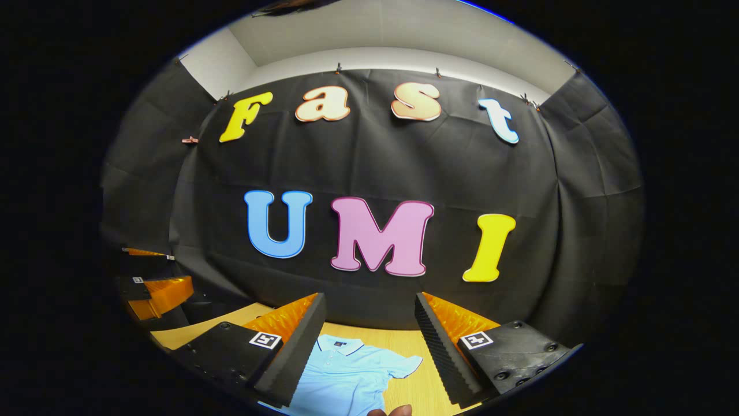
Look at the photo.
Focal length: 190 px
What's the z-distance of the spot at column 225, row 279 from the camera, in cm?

About 66 centimetres

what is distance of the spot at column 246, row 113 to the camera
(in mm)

About 622 millimetres

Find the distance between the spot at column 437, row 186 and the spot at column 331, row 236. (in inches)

About 17 inches

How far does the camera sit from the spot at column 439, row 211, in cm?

About 60 centimetres

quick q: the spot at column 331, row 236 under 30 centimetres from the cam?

No

